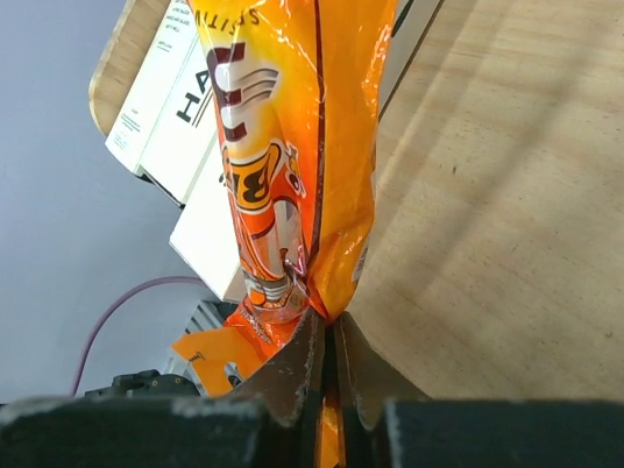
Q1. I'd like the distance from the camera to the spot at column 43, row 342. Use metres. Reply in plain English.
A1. The range from the camera to the spot at column 43, row 342 is 0.814 metres.

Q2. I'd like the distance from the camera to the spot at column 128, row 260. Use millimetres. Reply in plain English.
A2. The z-distance from the camera to the spot at column 128, row 260 is 838 millimetres.

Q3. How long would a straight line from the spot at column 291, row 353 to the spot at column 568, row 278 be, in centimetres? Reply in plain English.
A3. Between the spot at column 291, row 353 and the spot at column 568, row 278, the distance is 8.8 centimetres.

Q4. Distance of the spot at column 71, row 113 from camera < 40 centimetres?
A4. Nope

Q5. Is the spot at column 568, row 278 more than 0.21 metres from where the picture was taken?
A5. Nope

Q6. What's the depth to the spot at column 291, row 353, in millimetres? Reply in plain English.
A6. The spot at column 291, row 353 has a depth from the camera of 97 millimetres.

